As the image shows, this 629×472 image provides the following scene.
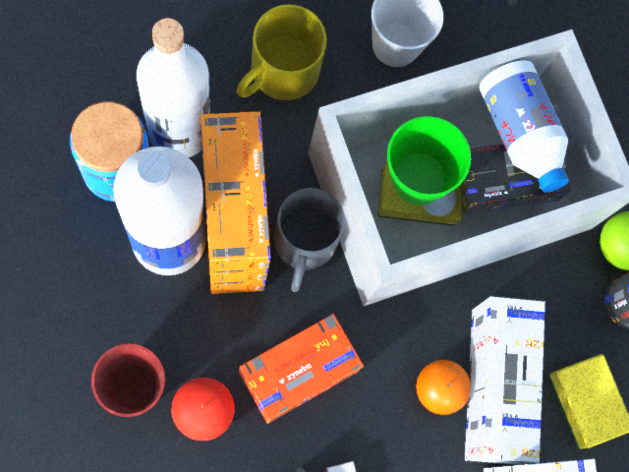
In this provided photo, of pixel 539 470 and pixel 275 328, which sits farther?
pixel 275 328

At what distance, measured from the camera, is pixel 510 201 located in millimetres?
1301

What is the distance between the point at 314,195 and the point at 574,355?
0.370m

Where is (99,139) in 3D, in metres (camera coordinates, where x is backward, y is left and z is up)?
(-1.248, 0.233, 0.105)

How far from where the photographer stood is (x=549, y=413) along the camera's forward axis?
1.358 metres

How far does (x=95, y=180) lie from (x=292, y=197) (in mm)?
221

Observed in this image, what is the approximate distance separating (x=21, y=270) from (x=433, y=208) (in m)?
0.487

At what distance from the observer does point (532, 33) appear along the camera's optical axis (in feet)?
4.796

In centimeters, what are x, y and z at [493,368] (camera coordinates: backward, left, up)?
(-126.4, -19.7, -14.6)

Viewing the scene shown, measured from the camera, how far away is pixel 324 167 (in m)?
1.324

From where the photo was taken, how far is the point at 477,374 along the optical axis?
1315 millimetres

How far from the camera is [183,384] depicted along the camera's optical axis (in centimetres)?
129.4

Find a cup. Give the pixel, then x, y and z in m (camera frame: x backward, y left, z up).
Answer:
(404, 29), at (-1.445, -0.113, 0.260)

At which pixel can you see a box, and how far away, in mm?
[505, 382], 1262 mm

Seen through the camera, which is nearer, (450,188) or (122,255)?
(450,188)

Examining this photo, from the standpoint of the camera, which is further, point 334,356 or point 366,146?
point 366,146

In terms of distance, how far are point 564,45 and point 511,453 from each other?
0.455 meters

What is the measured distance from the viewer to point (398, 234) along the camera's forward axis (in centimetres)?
138.8

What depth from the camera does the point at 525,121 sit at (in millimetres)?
1241
